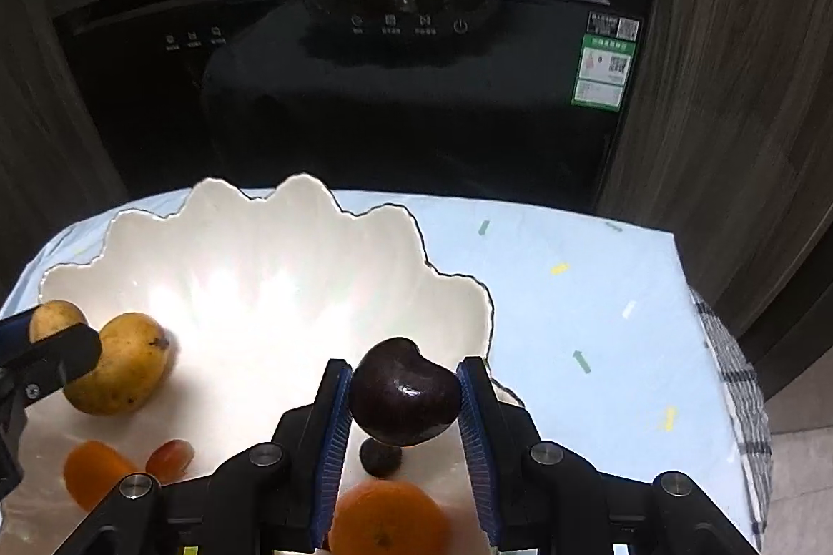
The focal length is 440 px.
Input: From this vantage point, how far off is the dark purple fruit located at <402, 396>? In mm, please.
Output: The camera is 105 mm from the dark purple fruit located at <402, 396>.
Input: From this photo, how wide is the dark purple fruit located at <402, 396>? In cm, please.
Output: Maybe 3 cm.
